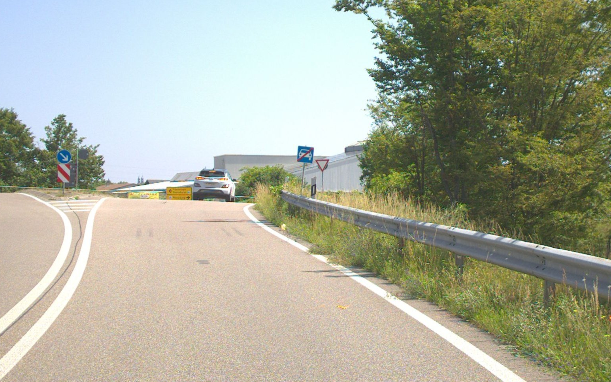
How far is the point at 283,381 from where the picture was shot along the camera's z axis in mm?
9768

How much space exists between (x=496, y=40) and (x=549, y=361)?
24.7m

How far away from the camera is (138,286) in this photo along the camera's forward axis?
17.3m

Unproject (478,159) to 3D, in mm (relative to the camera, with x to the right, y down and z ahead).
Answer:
(4463, -803, 34878)

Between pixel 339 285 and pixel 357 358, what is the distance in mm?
6666

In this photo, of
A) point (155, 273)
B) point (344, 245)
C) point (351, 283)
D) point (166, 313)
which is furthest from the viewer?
point (344, 245)

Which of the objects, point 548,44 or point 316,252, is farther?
point 548,44

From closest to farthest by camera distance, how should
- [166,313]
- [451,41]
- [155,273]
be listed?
1. [166,313]
2. [155,273]
3. [451,41]

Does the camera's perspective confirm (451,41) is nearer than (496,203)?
No

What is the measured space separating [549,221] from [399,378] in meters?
23.4

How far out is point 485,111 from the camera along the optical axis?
3542 centimetres

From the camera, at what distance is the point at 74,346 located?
11.7 meters

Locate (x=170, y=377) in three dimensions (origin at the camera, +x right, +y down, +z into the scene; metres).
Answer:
(-0.99, 1.35, 9.95)

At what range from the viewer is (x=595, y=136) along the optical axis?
31.5m

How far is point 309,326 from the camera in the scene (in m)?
13.1

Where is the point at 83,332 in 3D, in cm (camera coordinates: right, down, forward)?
(-210, 132, 1282)

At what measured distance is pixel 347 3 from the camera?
3662cm

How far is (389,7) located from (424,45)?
147 centimetres

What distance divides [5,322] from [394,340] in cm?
406

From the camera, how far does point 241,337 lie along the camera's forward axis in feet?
40.6

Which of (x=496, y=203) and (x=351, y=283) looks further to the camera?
(x=496, y=203)

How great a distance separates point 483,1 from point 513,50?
150 centimetres

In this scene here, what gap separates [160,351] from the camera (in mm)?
11326
